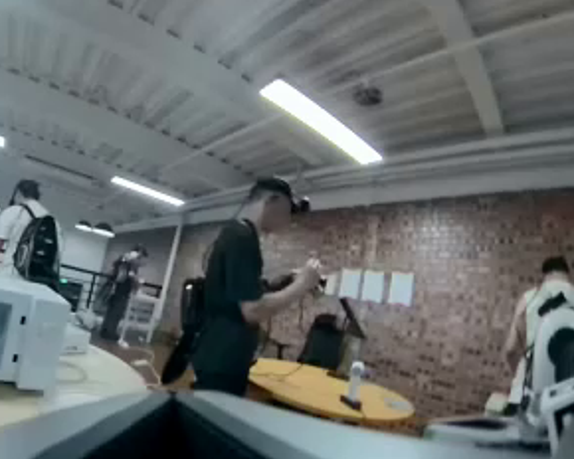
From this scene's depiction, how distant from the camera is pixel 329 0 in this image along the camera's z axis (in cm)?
171.6

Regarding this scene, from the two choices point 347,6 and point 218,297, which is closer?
point 218,297

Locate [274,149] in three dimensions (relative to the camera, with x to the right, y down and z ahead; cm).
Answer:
(-12.5, -94.9, 361.9)

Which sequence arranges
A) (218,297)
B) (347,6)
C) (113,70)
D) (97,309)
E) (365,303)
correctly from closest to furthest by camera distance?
(218,297), (347,6), (113,70), (365,303), (97,309)

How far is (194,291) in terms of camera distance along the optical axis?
1178 mm

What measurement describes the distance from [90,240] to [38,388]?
5.190 metres

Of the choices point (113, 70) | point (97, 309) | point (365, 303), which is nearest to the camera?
point (113, 70)

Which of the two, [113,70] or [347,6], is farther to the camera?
[113,70]

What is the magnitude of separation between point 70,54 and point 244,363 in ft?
9.279

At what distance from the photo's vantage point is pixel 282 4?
5.750ft

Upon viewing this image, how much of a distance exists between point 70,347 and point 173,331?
4.095m

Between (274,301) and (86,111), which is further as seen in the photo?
(86,111)

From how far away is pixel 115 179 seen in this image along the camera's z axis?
3.591 m

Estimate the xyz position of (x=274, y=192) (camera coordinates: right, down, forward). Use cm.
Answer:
(-5.2, -15.7, 131.5)

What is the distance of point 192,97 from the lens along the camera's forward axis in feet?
8.968

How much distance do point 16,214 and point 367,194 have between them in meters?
3.208

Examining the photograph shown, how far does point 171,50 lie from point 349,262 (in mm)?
2552

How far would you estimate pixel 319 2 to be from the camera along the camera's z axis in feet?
5.695

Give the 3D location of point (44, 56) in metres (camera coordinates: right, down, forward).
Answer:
(-2.023, -1.700, 1.924)

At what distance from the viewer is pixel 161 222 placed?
16.921 ft

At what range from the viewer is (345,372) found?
2.875 metres

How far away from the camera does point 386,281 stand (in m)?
2.969

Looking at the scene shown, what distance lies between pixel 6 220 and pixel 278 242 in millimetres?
3062
